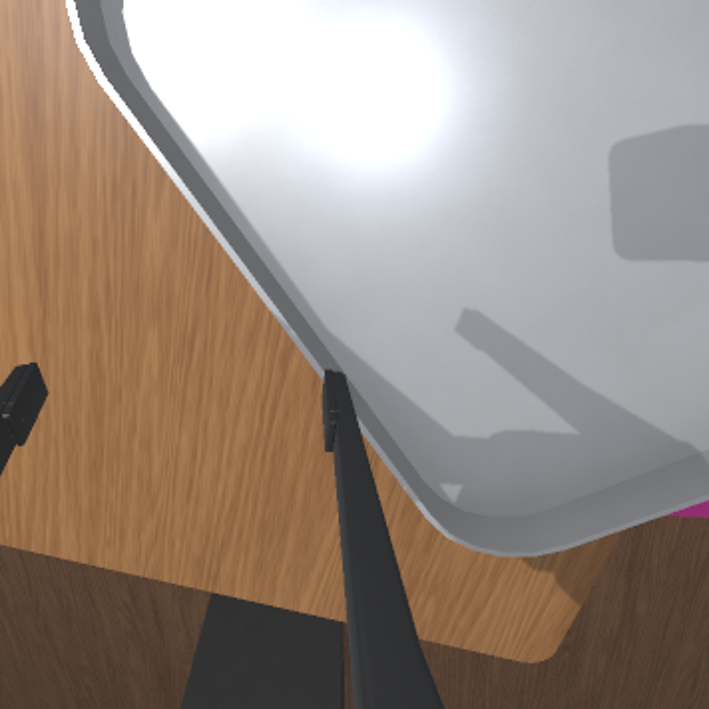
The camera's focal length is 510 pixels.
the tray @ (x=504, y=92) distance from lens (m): 0.164
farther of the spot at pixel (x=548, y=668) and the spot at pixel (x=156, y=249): spot at pixel (x=548, y=668)
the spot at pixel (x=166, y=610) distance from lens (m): 1.781
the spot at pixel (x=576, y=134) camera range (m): 0.172
